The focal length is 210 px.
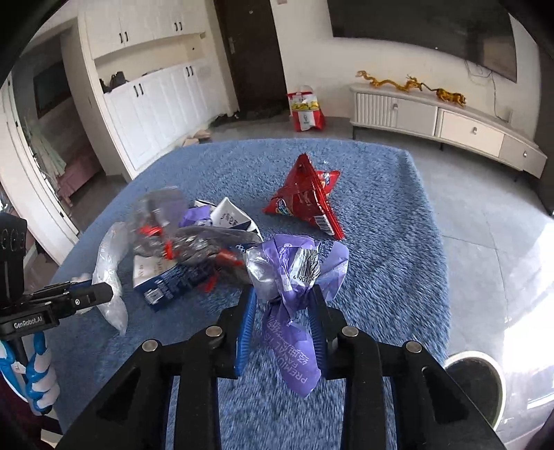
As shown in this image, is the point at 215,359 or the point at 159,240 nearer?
the point at 215,359

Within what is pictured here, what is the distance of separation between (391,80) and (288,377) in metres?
1.760

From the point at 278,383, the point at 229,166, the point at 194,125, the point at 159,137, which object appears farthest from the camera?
the point at 194,125

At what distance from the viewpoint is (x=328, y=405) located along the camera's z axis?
103mm

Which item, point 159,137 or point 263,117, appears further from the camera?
point 263,117

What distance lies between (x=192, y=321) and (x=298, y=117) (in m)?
1.727

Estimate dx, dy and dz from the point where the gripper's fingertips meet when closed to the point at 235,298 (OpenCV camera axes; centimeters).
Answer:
(-3.9, 1.5, 4.2)

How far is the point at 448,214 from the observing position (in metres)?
0.772

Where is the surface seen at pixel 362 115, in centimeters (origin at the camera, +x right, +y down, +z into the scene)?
(56.2, -83.6, 123.3)

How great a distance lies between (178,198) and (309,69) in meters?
1.831

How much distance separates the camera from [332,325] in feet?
0.265

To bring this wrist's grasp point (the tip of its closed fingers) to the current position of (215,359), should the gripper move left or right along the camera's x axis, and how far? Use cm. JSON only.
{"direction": "left", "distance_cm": 2.5}

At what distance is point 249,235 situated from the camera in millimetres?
157

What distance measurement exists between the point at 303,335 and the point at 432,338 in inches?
4.01

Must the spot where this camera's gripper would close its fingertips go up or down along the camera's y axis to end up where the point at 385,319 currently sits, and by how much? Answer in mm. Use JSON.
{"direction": "down", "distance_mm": 25}

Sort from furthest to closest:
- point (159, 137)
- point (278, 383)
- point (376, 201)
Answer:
point (159, 137)
point (376, 201)
point (278, 383)

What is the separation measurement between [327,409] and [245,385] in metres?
0.058

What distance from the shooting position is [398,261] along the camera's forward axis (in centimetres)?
16.5

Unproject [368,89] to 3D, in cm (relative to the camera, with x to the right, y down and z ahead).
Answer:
(58.0, -96.7, 108.0)

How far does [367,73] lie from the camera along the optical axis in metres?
1.112

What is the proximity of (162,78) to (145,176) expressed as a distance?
6.544 ft

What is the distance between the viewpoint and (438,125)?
3.299 feet

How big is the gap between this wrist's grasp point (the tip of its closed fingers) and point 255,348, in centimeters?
5.0

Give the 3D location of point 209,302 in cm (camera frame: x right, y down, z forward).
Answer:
(-6.2, 5.7, 17.2)

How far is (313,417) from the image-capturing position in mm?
98

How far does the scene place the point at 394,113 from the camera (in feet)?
3.653
